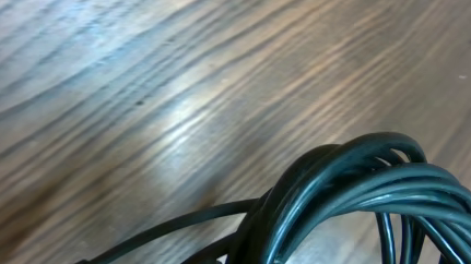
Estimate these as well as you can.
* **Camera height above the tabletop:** 16.7 centimeters
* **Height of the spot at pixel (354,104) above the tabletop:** 0.0 centimeters
